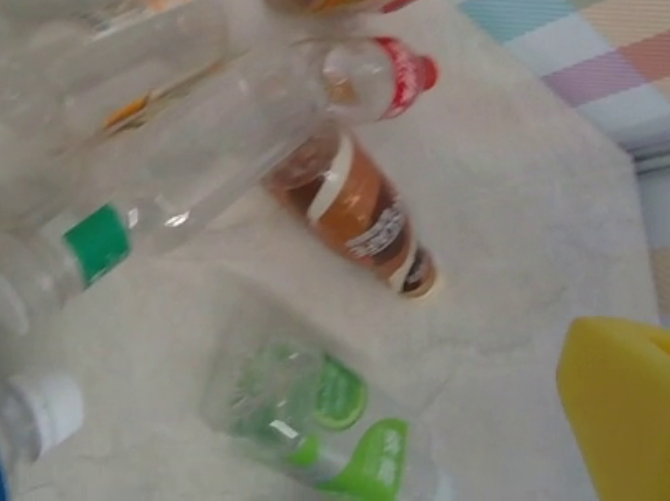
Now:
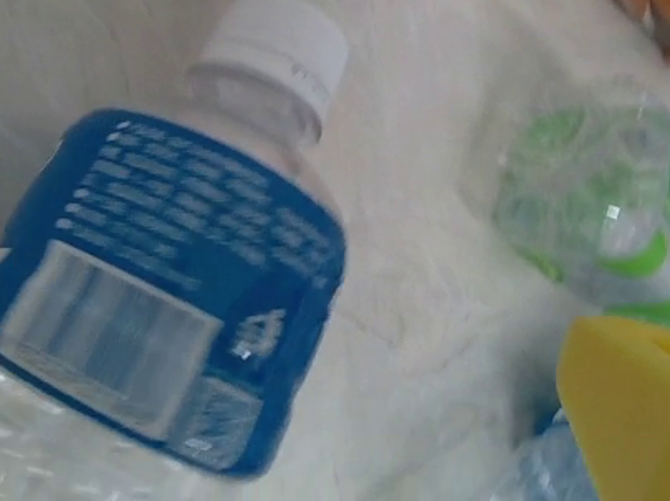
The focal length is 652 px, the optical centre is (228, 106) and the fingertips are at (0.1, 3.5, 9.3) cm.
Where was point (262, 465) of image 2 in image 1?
out of view
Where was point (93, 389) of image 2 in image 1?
out of view
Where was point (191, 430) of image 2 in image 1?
out of view
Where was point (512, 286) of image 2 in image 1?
[252, 479]
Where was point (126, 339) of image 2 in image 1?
out of view
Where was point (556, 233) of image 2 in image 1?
[254, 440]
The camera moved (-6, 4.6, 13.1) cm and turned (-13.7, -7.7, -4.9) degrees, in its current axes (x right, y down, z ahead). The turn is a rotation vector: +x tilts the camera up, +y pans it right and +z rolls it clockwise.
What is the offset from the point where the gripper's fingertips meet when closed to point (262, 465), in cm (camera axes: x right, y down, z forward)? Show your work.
Match in image 1: out of view, so can't triangulate
Depth ~ 10.1 cm
Right of the camera = (x - centre x) * depth / focal length = (262 - 228) * 10.1 / 652 = 0.5 cm
Down from the camera = (y - centre y) * depth / focal length = (465 - 106) * 10.1 / 652 = 5.6 cm
Offset = (right, down, depth) - fingertips = (0.5, 5.6, 10.1) - (0.1, 3.5, 9.3) = (0.4, 2.1, 0.8) cm
If I closed now, would that point be between the fingertips? no
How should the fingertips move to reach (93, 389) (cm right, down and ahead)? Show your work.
Match in image 1: out of view, so can't triangulate
Depth ~ 9.1 cm
Right of the camera = (x - centre x) * depth / focal length = (93 - 228) * 9.1 / 652 = -1.9 cm
Down from the camera = (y - centre y) * depth / focal length = (389 - 106) * 9.1 / 652 = 3.9 cm
Offset = (right, down, depth) - fingertips = (-1.9, 3.9, 9.1) - (0.1, 3.5, 9.3) = (-2.0, 0.4, -0.2) cm
If I closed now, would that point be between the fingertips? yes
